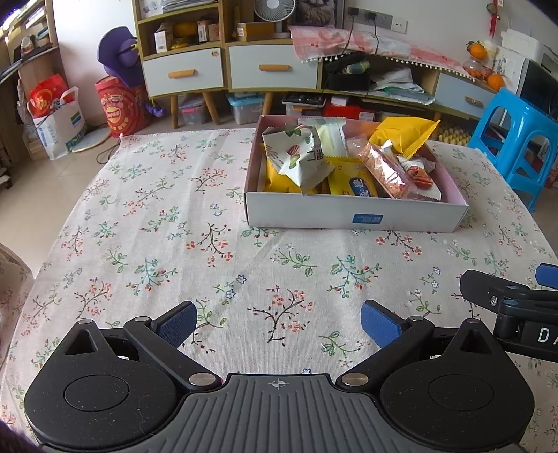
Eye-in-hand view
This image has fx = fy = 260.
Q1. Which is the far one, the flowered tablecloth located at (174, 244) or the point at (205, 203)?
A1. The point at (205, 203) is the more distant one.

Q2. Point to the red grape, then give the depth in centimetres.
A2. I can't spot any red grape.

